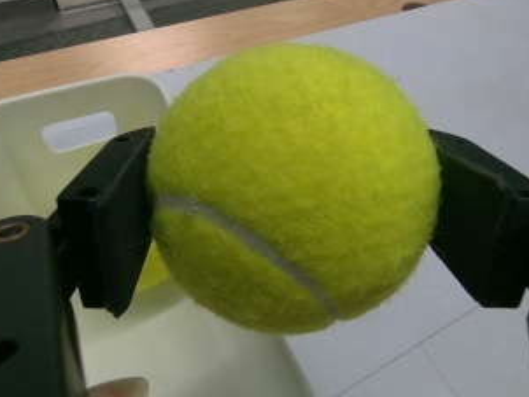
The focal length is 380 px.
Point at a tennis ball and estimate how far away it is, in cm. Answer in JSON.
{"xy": [293, 167], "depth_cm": 7.2}
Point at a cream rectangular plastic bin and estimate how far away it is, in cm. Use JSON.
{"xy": [169, 343], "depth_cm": 21.9}
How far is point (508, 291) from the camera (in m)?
0.083
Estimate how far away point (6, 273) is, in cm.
6.2
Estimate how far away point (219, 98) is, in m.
0.079
